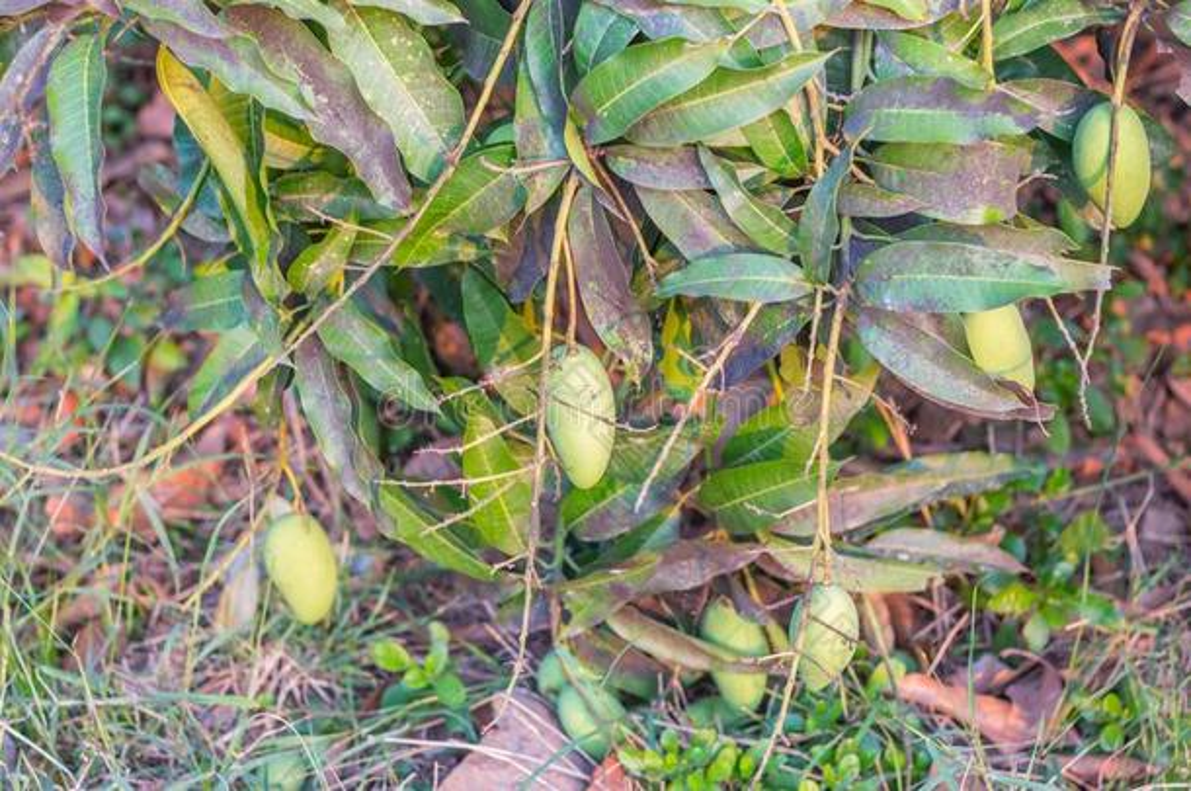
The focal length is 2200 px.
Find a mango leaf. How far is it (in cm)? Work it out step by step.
Pixel: (906, 489)
Edges: (774, 528), (1035, 465)
Span in pixels = √((1035 − 774)² + (528 − 465)²) = 268 px
Real span ≈ 19.8 cm
Depth = focal length × real span / span in pixels = 2200 × 19.8 / 268 = 162.5 cm
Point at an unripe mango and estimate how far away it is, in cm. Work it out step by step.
Pixel: (580, 415)
Edges: (574, 348), (588, 487)
Span in pixels = √((588 − 574)² + (487 − 348)²) = 140 px
Real span ≈ 9.1 cm
Depth = focal length × real span / span in pixels = 2200 × 9.1 / 140 = 143.0 cm
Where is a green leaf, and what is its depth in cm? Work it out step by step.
Pixel: (967, 276)
Edges: (858, 278), (1111, 274)
Span in pixels = √((1111 − 858)² + (278 − 274)²) = 253 px
Real span ≈ 15.8 cm
Depth = focal length × real span / span in pixels = 2200 × 15.8 / 253 = 137.4 cm
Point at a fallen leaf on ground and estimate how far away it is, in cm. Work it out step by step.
Pixel: (971, 709)
Edges: (899, 682), (1035, 735)
Span in pixels = √((1035 − 899)² + (735 − 682)²) = 146 px
Real span ≈ 11.0 cm
Depth = focal length × real span / span in pixels = 2200 × 11.0 / 146 = 165.8 cm
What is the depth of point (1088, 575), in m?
1.734
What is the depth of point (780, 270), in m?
1.399
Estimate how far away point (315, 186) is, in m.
1.483
